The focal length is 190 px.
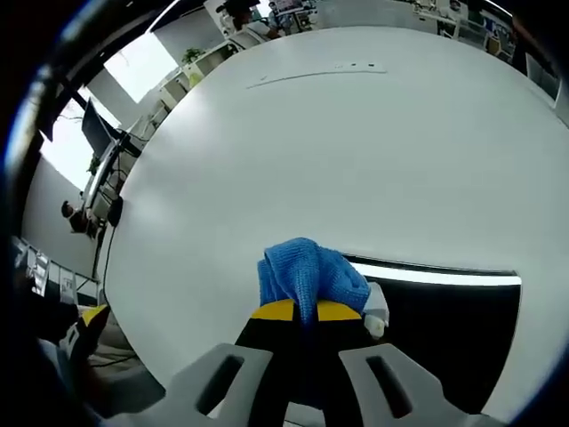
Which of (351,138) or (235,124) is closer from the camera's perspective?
(351,138)

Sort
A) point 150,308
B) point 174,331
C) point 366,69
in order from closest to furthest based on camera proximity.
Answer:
point 174,331 → point 150,308 → point 366,69

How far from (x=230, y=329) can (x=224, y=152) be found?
0.24 metres

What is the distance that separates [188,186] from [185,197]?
0.02 metres

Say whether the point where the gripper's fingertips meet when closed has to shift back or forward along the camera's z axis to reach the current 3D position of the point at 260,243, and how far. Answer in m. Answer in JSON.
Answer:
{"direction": "forward", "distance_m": 0.047}

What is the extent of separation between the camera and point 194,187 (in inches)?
9.78

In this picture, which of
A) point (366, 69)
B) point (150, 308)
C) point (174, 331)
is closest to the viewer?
point (174, 331)

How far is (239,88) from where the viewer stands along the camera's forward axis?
1.216 feet

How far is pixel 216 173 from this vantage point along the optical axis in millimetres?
242

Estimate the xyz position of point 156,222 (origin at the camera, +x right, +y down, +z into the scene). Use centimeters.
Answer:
(-23.5, 1.0, 25.5)

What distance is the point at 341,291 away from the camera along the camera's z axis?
0.330 ft

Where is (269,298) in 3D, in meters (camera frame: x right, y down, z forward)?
(-0.016, 0.053, 0.112)

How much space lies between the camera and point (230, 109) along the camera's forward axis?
1.057 feet

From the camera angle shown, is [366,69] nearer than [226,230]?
No

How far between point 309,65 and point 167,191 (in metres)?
0.40

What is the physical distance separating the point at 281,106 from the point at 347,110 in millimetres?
111

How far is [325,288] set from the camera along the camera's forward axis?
102mm

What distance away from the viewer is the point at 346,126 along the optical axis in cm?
20.1

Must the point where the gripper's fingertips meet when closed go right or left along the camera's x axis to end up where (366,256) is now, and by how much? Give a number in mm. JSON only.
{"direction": "right", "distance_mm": 45}

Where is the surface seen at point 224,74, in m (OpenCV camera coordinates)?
(-0.265, -0.542, 0.521)

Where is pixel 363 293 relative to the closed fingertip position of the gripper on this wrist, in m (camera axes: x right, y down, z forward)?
(0.030, -0.010, -0.027)

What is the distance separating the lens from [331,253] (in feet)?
0.37

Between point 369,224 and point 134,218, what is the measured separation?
44.1 centimetres

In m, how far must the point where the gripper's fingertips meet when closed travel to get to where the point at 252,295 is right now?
0.06

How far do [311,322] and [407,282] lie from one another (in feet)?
0.27

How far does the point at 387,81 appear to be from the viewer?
0.22 metres
